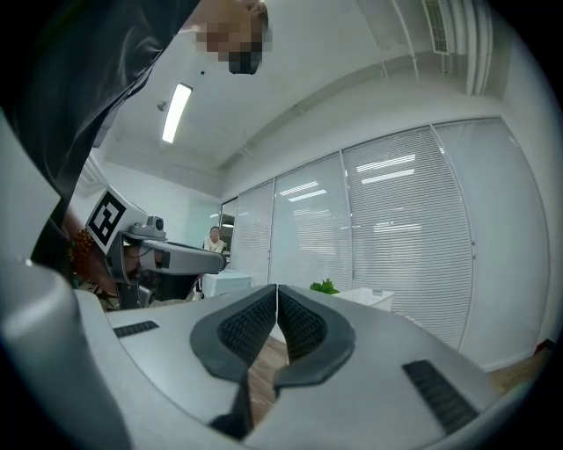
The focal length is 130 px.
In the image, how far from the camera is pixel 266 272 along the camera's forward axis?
1.850m

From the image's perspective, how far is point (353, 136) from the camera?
1.353 meters

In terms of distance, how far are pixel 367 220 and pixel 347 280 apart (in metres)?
0.611

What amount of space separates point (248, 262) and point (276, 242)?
28.06 inches

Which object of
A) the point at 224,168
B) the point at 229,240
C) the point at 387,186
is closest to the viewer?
the point at 387,186

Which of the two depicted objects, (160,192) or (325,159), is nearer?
(325,159)

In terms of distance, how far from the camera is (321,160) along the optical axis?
1.622 m

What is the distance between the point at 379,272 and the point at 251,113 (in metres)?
2.916

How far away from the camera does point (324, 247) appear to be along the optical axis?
137.1cm

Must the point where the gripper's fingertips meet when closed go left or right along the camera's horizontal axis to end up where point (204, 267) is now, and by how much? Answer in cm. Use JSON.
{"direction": "left", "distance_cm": 8.2}

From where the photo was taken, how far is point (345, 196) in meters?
1.328

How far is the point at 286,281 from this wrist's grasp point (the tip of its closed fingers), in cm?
164.4

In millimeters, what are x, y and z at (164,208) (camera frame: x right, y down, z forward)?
(-2628, -290, 2436)

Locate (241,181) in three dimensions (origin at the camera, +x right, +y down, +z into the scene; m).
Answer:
(-0.889, -0.923, 2.917)

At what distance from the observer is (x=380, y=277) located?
94.0cm

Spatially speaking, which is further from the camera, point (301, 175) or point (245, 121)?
point (245, 121)

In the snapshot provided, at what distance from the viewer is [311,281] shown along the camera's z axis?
1.368m

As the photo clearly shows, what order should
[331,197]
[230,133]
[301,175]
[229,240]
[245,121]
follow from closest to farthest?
[331,197] < [301,175] < [245,121] < [230,133] < [229,240]

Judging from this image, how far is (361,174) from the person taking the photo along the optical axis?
1.249 meters

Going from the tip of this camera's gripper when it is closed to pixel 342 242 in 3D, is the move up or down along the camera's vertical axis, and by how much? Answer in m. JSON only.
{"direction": "down", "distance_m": 0.155}

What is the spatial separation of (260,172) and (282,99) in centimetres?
133.8

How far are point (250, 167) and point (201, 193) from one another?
1.512 meters

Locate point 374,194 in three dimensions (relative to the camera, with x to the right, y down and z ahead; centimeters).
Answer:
(92.0, -26.3, 112.5)

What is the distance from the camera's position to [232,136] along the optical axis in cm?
245.5

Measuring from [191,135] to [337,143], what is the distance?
9.818ft

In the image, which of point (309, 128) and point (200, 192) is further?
point (200, 192)

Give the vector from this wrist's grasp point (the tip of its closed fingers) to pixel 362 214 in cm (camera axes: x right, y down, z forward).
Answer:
(81.4, -11.8, 106.5)
